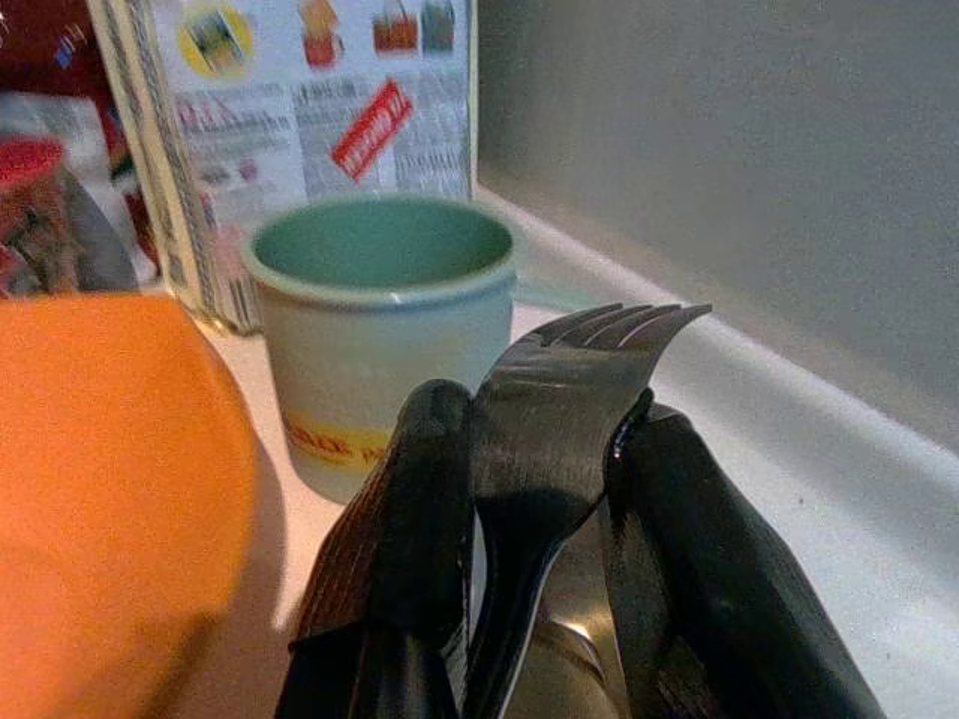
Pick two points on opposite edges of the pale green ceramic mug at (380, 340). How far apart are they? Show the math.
Actual span ≈ 7.1 cm
Edges: (271, 366), (512, 310)
Span in pixels = √((512 − 271)² + (366 − 310)²) = 247 px
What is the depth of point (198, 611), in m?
0.11
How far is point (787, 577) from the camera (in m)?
0.06
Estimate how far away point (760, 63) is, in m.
0.20
